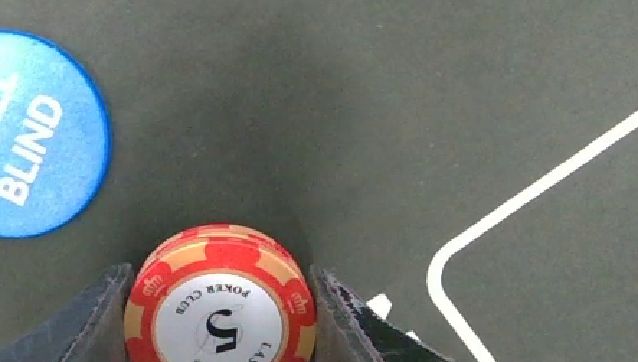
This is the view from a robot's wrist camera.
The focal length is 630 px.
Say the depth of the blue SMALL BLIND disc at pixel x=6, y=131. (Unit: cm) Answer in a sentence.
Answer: Relative to the camera, the blue SMALL BLIND disc at pixel x=6, y=131 sits at a depth of 13.7cm.
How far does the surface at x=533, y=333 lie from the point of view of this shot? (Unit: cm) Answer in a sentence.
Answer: From where the picture was taken, the surface at x=533, y=333 is about 16.8cm away.
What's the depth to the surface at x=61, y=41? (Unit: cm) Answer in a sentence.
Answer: From the lens, the surface at x=61, y=41 is about 13.8cm away.
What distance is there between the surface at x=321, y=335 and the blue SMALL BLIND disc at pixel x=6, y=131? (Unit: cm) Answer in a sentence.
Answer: A string stretched from the surface at x=321, y=335 to the blue SMALL BLIND disc at pixel x=6, y=131 would measure 8.5cm.
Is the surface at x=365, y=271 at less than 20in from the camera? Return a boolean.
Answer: True
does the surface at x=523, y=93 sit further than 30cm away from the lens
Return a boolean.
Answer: False
